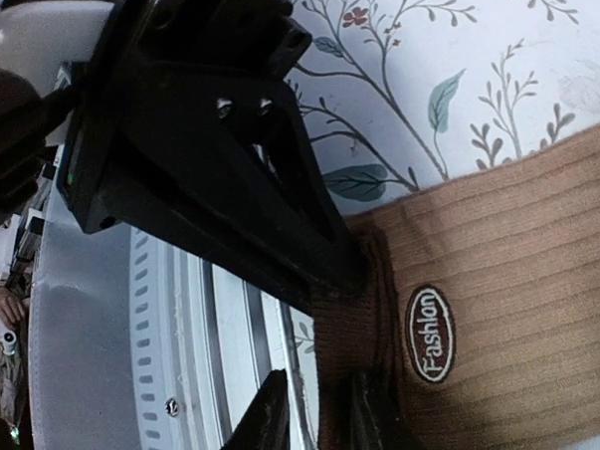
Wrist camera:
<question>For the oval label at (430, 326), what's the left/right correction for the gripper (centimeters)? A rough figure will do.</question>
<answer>3 cm to the right</answer>
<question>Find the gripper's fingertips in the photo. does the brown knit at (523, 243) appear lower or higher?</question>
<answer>Higher</answer>
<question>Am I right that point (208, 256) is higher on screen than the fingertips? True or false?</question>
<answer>True</answer>
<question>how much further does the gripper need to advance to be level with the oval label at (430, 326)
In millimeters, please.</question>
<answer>5 mm</answer>
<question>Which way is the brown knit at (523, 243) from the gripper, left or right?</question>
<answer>Right</answer>
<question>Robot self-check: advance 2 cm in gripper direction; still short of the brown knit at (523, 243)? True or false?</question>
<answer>False</answer>
